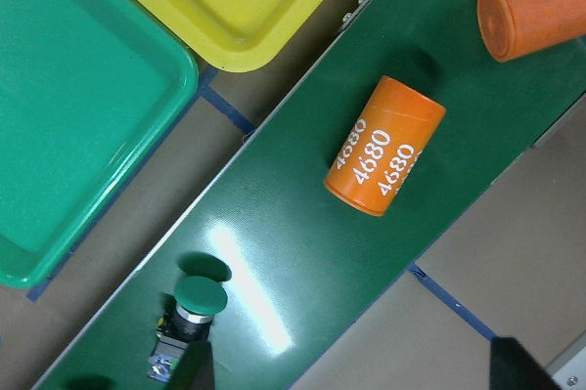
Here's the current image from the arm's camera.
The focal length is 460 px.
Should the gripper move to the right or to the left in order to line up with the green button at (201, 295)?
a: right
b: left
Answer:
b
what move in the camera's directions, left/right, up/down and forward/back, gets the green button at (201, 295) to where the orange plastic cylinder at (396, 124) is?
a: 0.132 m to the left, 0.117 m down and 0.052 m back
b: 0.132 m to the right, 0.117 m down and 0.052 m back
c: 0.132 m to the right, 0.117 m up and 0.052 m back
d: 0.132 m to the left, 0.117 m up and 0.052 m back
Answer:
c
